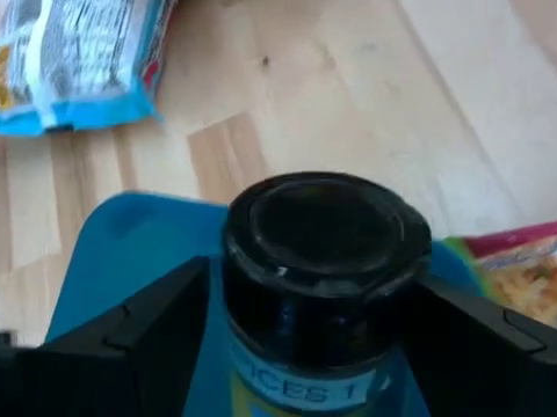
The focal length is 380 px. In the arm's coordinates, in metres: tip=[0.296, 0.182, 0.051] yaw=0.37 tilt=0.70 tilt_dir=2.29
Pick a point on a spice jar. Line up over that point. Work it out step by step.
Spice jar: at (325, 272)
Going straight down, the gripper lands at: (301, 274)
Gap right in the picture: about 0.010 m
Gap up in the picture: about -0.004 m
Picture right, in the arm's axes = (cos(yaw), sin(yaw)) = (cos(0.37), sin(0.37)) = (0.932, 0.362)
Picture up, in the arm's axes = (-sin(yaw), cos(yaw)) = (-0.362, 0.932)
Move = gap right * picture right + gap up * picture up = 0.010 * (0.932, 0.362) + (-0.004) * (-0.362, 0.932) = (0.011, 0.000) m
New position = tip + move = (0.296, 0.182) + (0.011, 0.000) = (0.307, 0.182) m
Length of the move = sqrt(0.011^2 + 0.000^2) = 0.011 m
Already lined up (within 0.02 m)? 0.011 < 0.02, so yes
